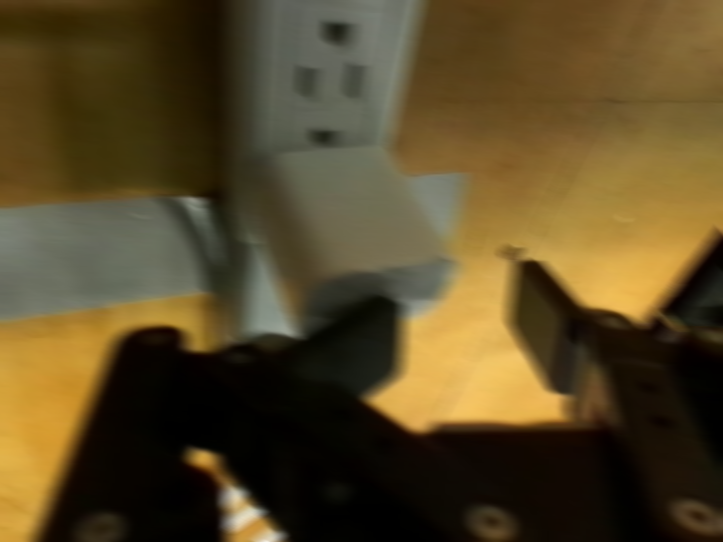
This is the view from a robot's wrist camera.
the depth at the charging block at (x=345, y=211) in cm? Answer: 13.8cm
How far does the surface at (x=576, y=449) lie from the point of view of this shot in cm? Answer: 9.0cm
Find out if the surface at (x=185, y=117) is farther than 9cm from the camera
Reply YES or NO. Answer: YES
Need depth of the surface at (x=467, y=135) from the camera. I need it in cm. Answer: 20.6cm
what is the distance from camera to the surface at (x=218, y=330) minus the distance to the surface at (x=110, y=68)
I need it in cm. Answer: 8.2cm
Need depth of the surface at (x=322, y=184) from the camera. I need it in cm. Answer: 14.3cm
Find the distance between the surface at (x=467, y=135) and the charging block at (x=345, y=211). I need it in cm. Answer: 8.8cm
